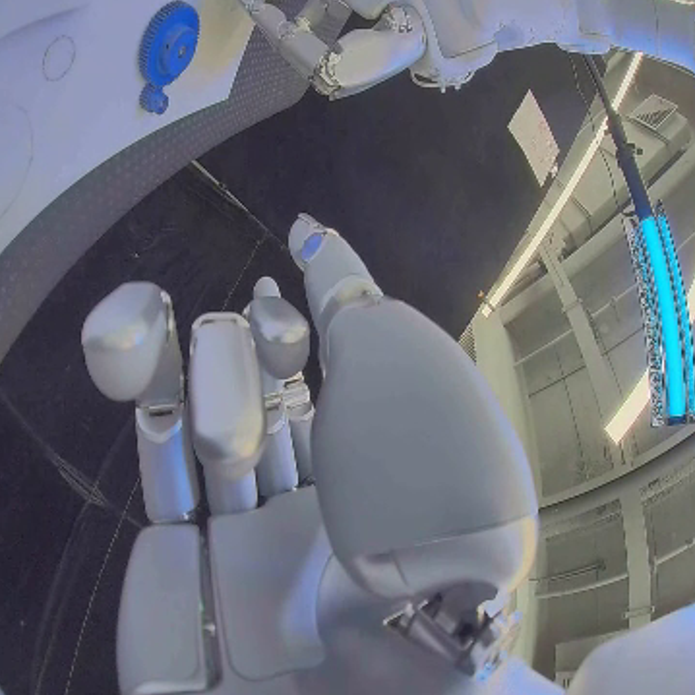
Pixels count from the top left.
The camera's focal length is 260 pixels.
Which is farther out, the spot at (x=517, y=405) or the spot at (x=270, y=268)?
The spot at (x=517, y=405)
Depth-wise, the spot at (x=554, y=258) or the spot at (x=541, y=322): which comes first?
The spot at (x=554, y=258)
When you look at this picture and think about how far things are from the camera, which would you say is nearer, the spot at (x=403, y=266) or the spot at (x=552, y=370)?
The spot at (x=403, y=266)
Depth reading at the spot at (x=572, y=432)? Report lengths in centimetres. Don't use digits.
One hundred ninety-six centimetres
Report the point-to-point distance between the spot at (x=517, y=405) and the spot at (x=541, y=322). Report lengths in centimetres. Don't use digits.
Eighty-five centimetres
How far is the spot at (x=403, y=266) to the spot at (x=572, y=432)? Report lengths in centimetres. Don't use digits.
Two hundred thirty-seven centimetres
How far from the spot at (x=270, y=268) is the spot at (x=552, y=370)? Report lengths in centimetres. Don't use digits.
Two hundred ninety-two centimetres
